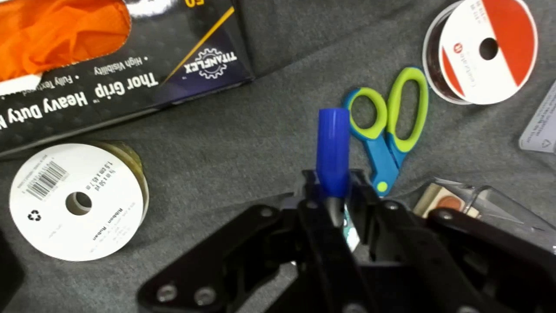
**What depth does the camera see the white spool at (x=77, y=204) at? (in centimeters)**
26.7

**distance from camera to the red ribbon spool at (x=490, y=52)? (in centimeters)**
29.1

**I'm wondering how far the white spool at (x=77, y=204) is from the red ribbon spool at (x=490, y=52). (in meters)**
0.387

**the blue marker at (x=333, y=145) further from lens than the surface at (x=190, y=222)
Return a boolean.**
false

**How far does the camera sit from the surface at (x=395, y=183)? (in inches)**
12.8

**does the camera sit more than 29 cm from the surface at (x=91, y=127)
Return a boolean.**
false

